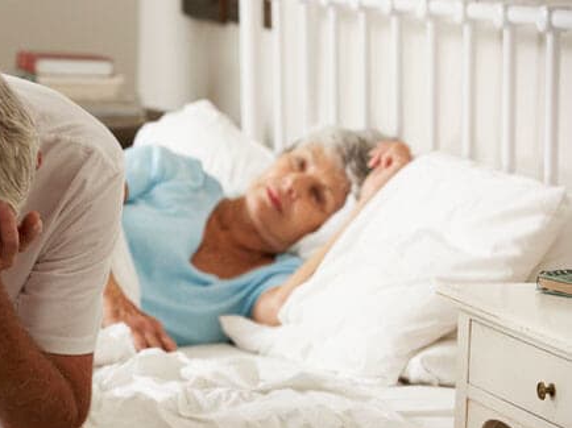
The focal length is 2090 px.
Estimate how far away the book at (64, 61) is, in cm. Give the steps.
Edge pixels: (15, 63), (113, 63)
Actual size: about 22.7 cm
Apparent size = 113 - 15 = 98 px
Distance = focal length * actual size / apparent size = 2090 * 22.7 / 98 = 484.1 cm
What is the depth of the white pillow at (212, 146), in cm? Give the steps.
Edge pixels: (147, 123), (255, 178)
Actual size: about 24.3 cm
Apparent size = sqrt((255 - 147)^2 + (178 - 123)^2) = 121 px
Distance = focal length * actual size / apparent size = 2090 * 24.3 / 121 = 419.7 cm
